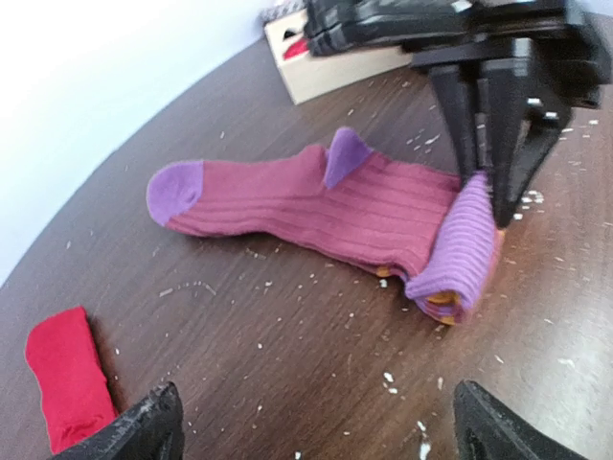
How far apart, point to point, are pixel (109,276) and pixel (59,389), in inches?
approximately 4.6 inches

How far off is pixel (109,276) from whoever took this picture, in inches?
approximately 10.2 inches

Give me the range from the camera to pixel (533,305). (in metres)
approximately 0.129 metres

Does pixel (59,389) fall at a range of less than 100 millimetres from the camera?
no

